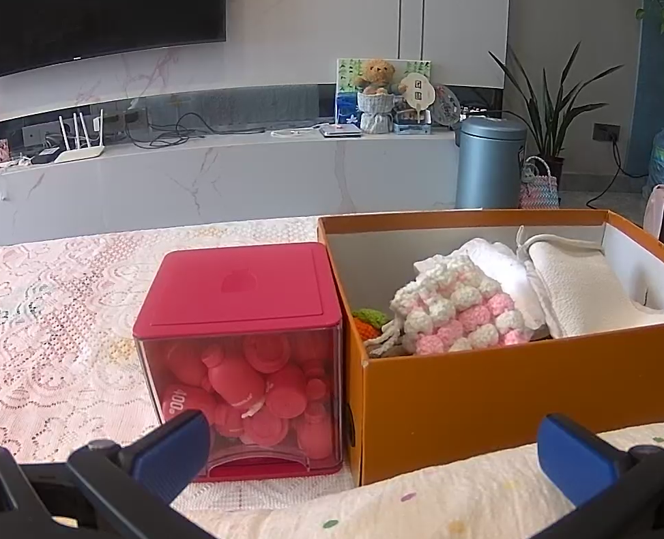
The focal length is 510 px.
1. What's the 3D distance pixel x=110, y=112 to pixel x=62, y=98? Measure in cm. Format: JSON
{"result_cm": 23.5}
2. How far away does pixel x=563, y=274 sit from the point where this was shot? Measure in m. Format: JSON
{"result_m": 0.343}
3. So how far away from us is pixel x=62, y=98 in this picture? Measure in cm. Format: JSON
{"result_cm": 182.6}
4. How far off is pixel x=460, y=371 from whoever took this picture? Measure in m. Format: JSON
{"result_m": 0.242}
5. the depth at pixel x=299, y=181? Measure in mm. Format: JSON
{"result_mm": 1867}
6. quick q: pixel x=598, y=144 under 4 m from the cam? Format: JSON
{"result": true}
